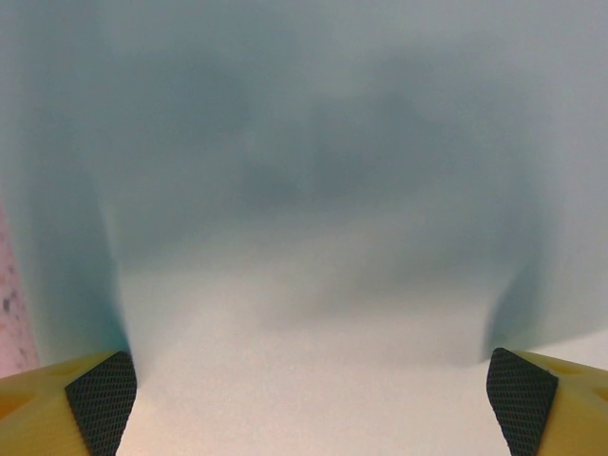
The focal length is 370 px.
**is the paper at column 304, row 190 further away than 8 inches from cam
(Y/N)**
N

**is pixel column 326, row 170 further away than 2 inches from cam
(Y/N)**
Y

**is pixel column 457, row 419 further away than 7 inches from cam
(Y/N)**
N

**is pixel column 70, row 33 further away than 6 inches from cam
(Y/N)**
N

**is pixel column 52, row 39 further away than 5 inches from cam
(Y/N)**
N

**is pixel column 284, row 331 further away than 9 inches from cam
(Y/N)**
N

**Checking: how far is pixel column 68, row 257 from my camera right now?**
roughly 3.4 inches

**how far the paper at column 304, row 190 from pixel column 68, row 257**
roughly 2.3 inches

